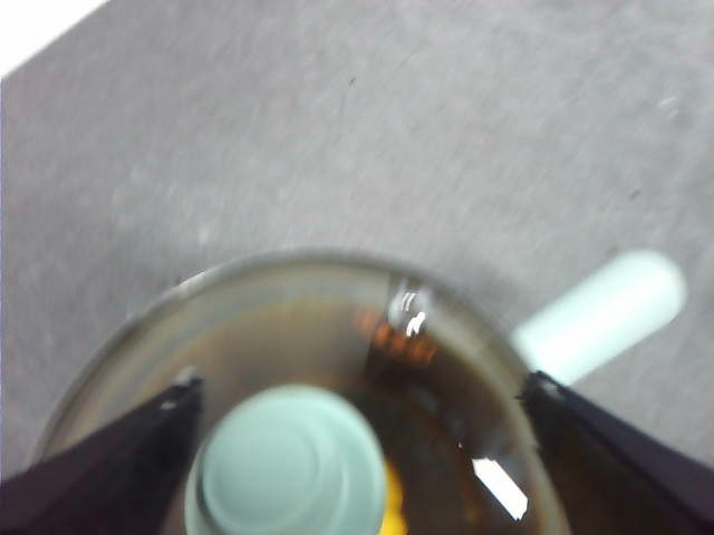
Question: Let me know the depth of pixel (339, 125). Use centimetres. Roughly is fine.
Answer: 41 cm

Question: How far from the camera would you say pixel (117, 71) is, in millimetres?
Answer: 460 mm

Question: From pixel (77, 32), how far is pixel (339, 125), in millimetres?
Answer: 293 mm

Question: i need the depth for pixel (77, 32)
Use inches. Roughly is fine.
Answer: 19 in

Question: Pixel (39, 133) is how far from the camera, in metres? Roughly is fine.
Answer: 0.42 m

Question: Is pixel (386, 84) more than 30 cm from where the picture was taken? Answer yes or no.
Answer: Yes

